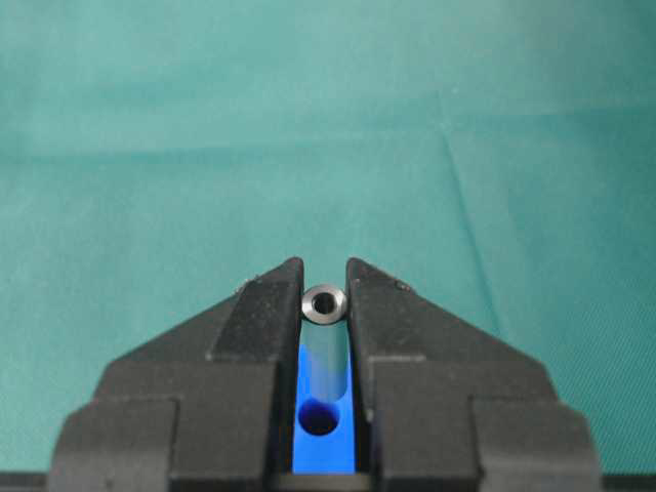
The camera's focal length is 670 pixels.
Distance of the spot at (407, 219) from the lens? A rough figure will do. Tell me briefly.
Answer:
From the viewpoint of this photo, the spot at (407, 219) is 31 cm away.
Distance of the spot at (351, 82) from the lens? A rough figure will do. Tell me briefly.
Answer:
From the viewpoint of this photo, the spot at (351, 82) is 36 cm away.
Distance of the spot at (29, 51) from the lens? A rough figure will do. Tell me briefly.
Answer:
From the viewpoint of this photo, the spot at (29, 51) is 37 cm away.
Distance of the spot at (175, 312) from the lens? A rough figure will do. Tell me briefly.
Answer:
From the viewpoint of this photo, the spot at (175, 312) is 28 cm away.
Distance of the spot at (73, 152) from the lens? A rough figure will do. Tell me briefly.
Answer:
From the viewpoint of this photo, the spot at (73, 152) is 33 cm away.
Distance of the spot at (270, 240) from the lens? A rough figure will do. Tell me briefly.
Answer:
From the viewpoint of this photo, the spot at (270, 240) is 30 cm away.
